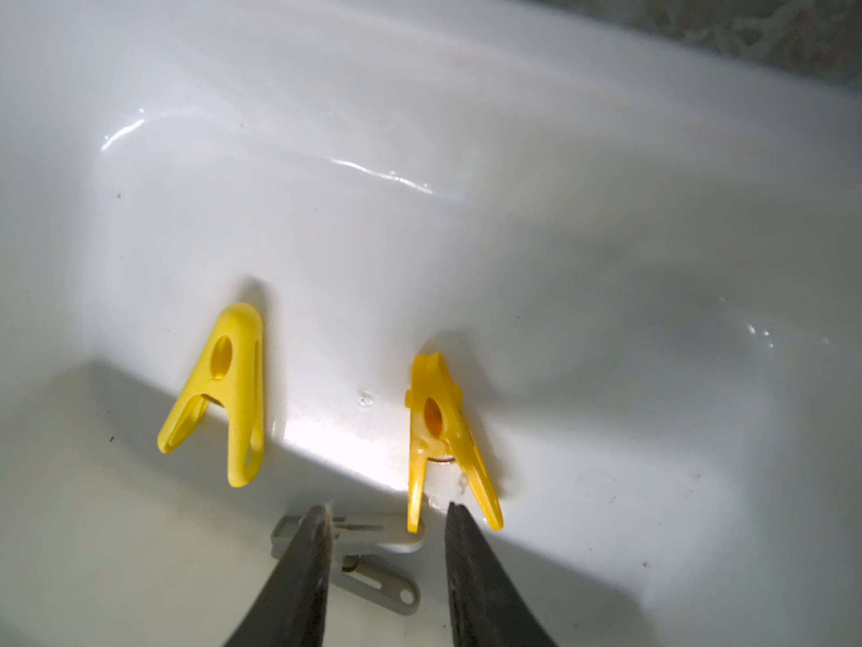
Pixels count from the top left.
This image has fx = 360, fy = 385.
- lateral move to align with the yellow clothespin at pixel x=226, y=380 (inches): left 2
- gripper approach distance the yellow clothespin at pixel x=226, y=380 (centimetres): 3
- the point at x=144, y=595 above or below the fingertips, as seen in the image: below
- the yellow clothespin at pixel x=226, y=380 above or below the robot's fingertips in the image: above
